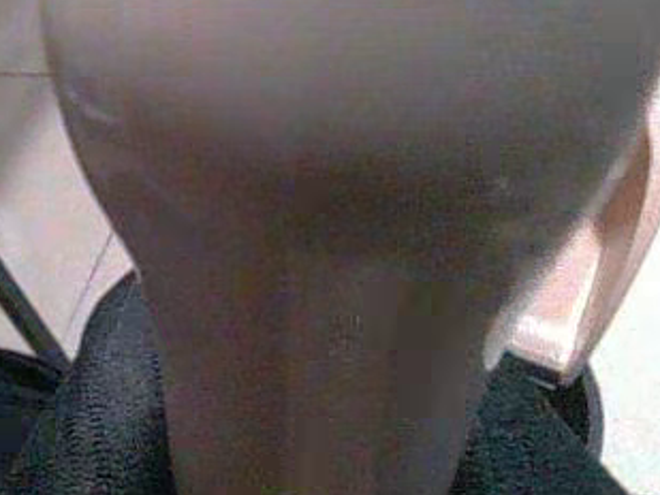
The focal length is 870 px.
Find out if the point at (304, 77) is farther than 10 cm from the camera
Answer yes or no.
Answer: no
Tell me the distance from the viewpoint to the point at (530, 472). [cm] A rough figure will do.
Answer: 7
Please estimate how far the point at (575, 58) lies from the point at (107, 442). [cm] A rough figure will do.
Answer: 4
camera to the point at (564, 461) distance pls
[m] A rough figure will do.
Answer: 0.07
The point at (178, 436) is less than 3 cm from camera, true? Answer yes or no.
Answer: no
